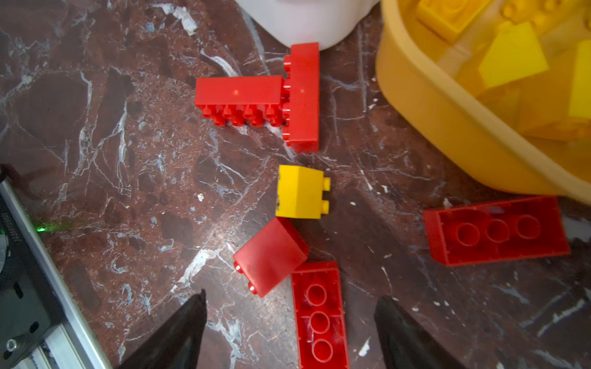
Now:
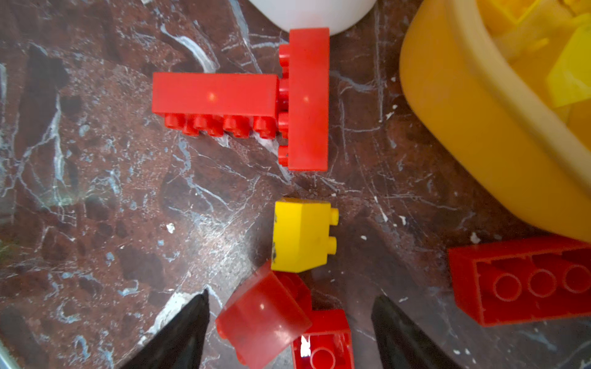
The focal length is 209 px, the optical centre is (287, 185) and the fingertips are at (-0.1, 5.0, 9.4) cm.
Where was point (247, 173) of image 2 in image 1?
[260, 154]
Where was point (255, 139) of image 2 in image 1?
[266, 128]
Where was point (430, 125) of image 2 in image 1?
[400, 110]
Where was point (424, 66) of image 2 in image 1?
[386, 64]
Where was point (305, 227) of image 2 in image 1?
[302, 184]
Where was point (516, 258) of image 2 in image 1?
[473, 210]
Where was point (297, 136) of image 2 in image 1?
[295, 117]
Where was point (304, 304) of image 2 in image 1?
[302, 245]
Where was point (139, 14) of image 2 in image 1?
[186, 43]
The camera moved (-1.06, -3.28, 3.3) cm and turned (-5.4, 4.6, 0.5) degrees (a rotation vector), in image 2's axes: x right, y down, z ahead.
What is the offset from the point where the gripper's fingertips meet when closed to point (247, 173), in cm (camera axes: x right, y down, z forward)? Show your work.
Same point in image 1: (260, 154)
Lens distortion: small
With the camera's turn undone = (260, 154) rotated by (5.4, -4.6, -0.5) degrees = (242, 133)
Shift in y = 133 - 173 = -40 px
Pixels from centre = 133 - 185 = -52 px
Depth = (focal length × move down - pixels from centre × move ahead) / shift = (209 × (-3.28) - (-52) × 3.3) / (-40) = (-685.52 - (-171.6)) / (-40) = -513.92 / (-40) = 12.8 cm
Right of the camera = (x - centre x) × depth / focal length = (247 - 287) × 12.8 / 209 = -2.4 cm
Down from the camera = (y - centre y) × depth / focal length = (173 - 185) × 12.8 / 209 = -0.7 cm
From the fingertips = (right, down, depth) - fingertips = (-2.4, -0.7, 12.8) - (-0.1, 5.0, 9.4) = (-2.3, -5.7, 3.4) cm
Between the fingers? no
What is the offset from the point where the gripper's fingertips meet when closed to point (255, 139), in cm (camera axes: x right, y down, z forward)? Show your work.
Same point in image 1: (266, 128)
Lens distortion: small
With the camera's turn undone = (266, 128) rotated by (5.4, -4.6, -0.5) degrees = (247, 106)
Shift in y = 106 - 139 = -33 px
Pixels from centre = 106 - 185 = -79 px
Depth = (focal length × move down - pixels from centre × move ahead) / shift = (209 × (-3.28) - (-79) × 3.3) / (-33) = (-685.52 - (-260.7)) / (-33) = -424.82 / (-33) = 12.9 cm
Right of the camera = (x - centre x) × depth / focal length = (255 - 287) × 12.9 / 209 = -2.0 cm
Down from the camera = (y - centre y) × depth / focal length = (139 - 185) × 12.9 / 209 = -2.8 cm
From the fingertips = (right, down, depth) - fingertips = (-2.0, -2.8, 12.9) - (-0.1, 5.0, 9.4) = (-1.9, -7.8, 3.5) cm
Between the fingers? no
